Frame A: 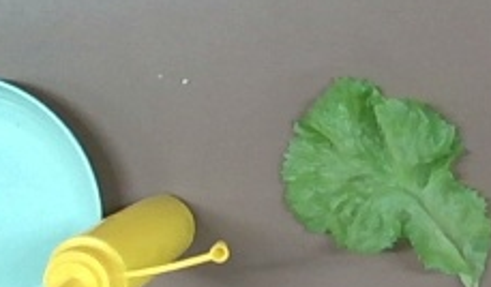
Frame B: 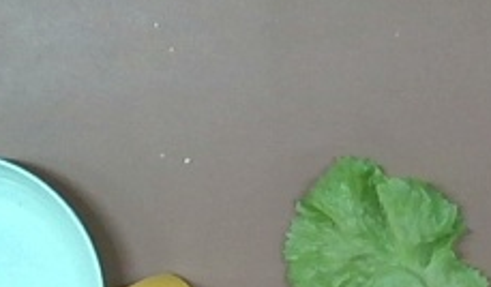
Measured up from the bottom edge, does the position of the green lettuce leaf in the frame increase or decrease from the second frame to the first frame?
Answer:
increase
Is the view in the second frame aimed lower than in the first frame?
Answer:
no
